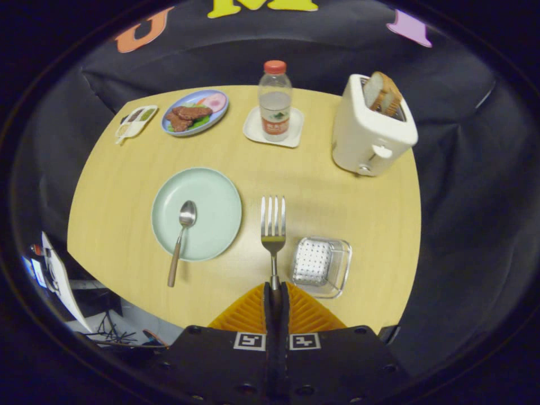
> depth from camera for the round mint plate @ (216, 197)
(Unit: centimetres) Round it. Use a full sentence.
The distance from the camera to the round mint plate @ (216, 197) is 35 cm.
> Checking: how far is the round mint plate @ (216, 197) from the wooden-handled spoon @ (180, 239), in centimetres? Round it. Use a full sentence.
The distance separating the round mint plate @ (216, 197) and the wooden-handled spoon @ (180, 239) is roughly 12 cm.
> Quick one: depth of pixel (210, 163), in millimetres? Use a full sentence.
Pixel (210, 163) appears at a camera distance of 382 mm.
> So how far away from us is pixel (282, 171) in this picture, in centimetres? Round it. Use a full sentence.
In camera coordinates, pixel (282, 171) has a depth of 37 cm.
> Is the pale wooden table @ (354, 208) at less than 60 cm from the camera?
yes
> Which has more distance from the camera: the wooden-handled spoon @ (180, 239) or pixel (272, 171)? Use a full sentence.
Between pixel (272, 171) and the wooden-handled spoon @ (180, 239), the greater distance from the camera belongs to pixel (272, 171).
